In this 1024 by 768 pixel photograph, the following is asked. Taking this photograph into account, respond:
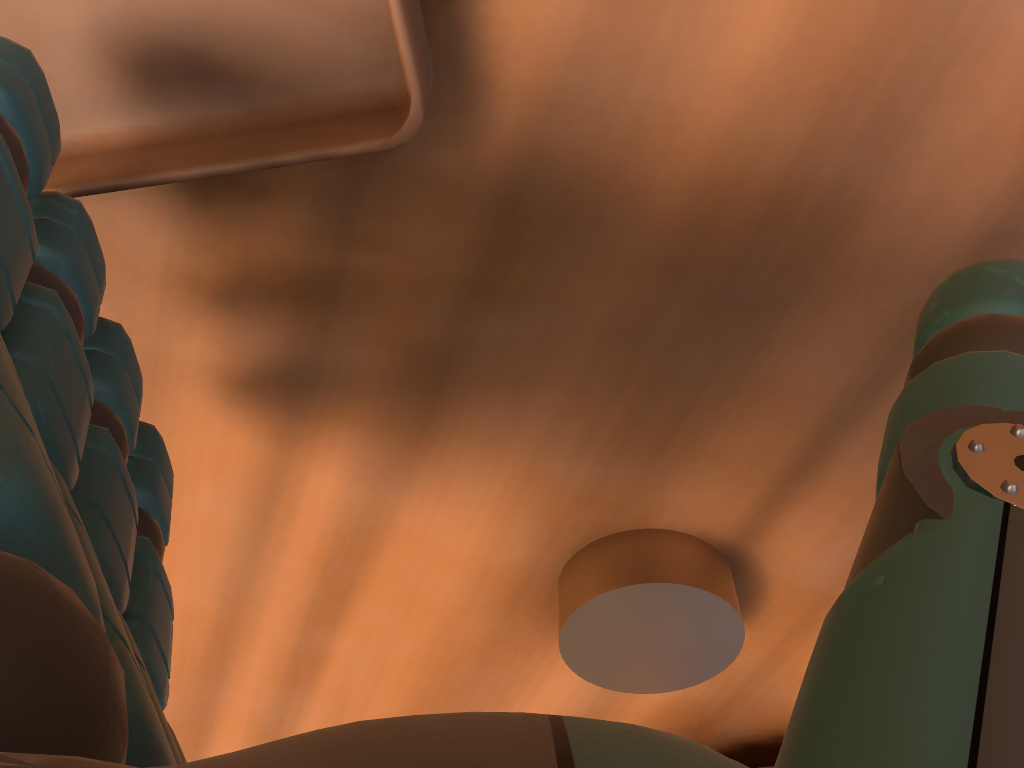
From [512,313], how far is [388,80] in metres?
0.068

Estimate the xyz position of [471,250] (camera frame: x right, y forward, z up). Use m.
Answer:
(-0.010, 0.211, 0.033)

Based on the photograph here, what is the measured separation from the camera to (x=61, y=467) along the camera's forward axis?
0.122 meters

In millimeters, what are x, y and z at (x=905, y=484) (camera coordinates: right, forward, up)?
(52, 112, -13)

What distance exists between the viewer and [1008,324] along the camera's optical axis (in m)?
0.144

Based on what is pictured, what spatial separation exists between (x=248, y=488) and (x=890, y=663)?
0.214m

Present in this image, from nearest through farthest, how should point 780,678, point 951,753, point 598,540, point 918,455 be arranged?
point 951,753 → point 918,455 → point 598,540 → point 780,678

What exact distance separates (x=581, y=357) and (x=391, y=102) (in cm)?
8.6

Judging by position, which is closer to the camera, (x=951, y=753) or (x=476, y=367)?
(x=951, y=753)

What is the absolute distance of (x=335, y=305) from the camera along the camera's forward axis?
0.222m

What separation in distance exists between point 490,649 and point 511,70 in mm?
213

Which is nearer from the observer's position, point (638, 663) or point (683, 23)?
point (683, 23)

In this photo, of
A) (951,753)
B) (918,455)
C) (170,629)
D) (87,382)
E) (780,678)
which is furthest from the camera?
(780,678)

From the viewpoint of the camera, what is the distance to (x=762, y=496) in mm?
263

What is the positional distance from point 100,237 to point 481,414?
110 mm

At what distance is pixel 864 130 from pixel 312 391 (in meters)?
0.157

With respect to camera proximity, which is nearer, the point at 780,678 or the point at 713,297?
the point at 713,297

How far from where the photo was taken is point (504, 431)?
0.815 feet

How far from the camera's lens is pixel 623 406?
0.242 metres

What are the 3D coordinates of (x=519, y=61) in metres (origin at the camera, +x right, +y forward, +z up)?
(0.002, 0.183, 0.070)

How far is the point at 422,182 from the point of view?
0.200m

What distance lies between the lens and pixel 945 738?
0.081 meters

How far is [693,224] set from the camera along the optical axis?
0.676 ft
